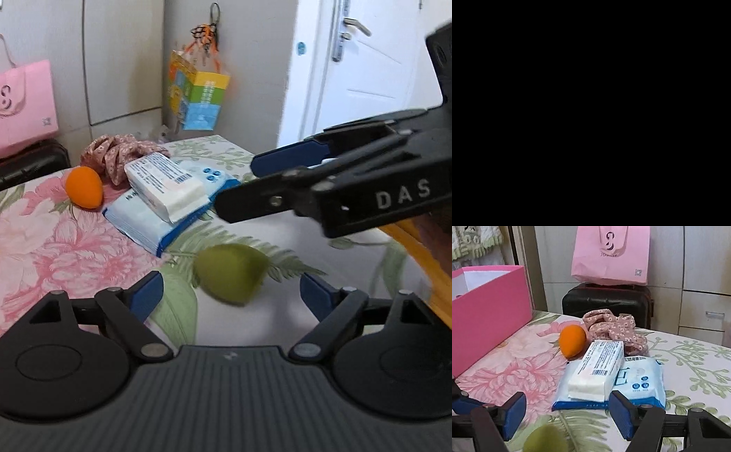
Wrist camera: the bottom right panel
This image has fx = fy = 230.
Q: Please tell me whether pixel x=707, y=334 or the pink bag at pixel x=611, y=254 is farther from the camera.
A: pixel x=707, y=334
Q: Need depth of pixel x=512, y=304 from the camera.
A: 14.9 in
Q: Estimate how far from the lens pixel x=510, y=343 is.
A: 14.6 in
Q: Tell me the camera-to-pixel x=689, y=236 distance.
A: 33.0 in
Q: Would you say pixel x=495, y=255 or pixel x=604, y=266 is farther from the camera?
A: pixel x=495, y=255
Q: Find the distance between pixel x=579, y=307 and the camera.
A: 36.3 in
